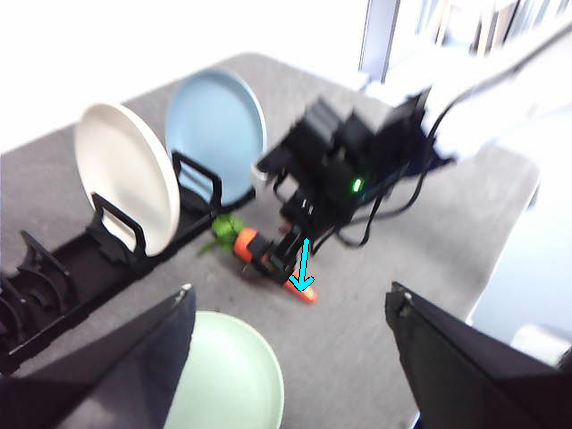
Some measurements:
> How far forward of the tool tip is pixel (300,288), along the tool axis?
35.8 centimetres along the approach axis.
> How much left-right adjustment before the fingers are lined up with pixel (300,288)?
1.0 centimetres right, roughly.
